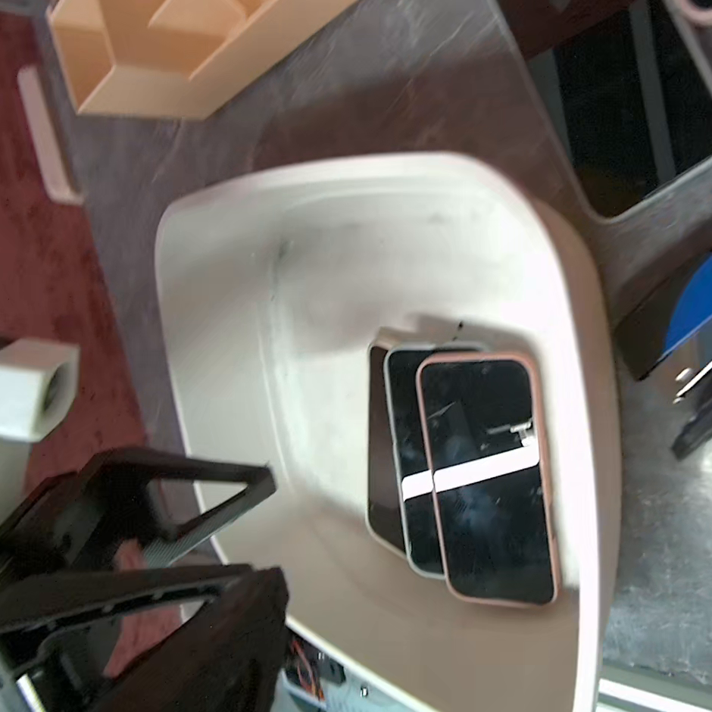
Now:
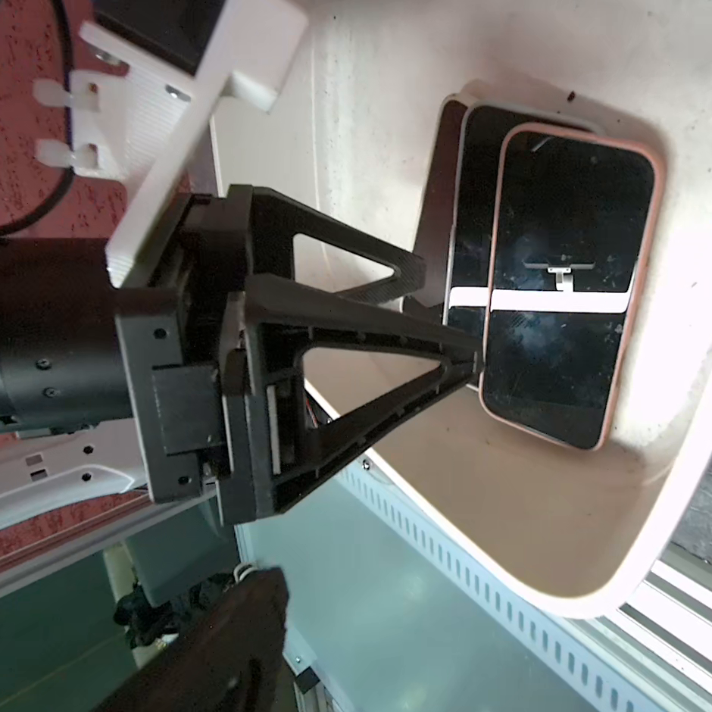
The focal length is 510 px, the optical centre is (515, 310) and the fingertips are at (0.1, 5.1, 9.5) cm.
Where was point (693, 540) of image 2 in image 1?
[654, 658]
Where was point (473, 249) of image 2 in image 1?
[412, 456]
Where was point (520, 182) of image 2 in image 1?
[438, 399]
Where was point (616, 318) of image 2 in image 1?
[534, 483]
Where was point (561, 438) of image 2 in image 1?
[523, 599]
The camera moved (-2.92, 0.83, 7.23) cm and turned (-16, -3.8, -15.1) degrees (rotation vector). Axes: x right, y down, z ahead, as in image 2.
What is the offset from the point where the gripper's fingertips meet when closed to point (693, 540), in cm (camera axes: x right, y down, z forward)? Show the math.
Match in image 1: (654, 658)
Lens distortion: small, but non-square pixels can throw off triangulation
Depth by eye: about 25.4 cm
Right of the camera: about 8.9 cm
Down from the camera: about 10.7 cm
Offset = (right, down, depth) - fingertips = (8.9, 10.7, 25.4) - (0.1, 5.1, 9.5) = (8.8, 5.6, 15.9) cm
Would closing now pinch that exact spot? no
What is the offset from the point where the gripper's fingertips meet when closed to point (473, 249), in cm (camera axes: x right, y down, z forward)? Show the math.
Match in image 1: (412, 456)
Lens distortion: small, but non-square pixels can throw off triangulation
Depth by eye: about 26.9 cm
Right of the camera: about -2.2 cm
Down from the camera: about -3.0 cm
Offset = (right, down, depth) - fingertips = (-2.2, -3.0, 26.9) - (0.1, 5.1, 9.5) = (-2.3, -8.1, 17.4) cm
Would closing now pinch that exact spot? no
